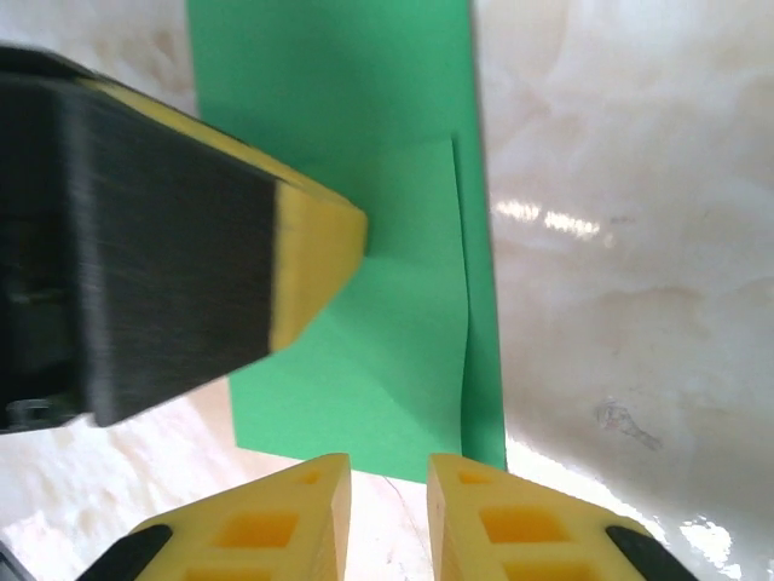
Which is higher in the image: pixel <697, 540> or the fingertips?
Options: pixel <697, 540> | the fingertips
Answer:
the fingertips
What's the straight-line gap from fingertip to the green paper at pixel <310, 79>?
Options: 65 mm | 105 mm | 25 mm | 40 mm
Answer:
105 mm
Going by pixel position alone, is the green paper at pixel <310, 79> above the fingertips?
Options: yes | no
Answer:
yes
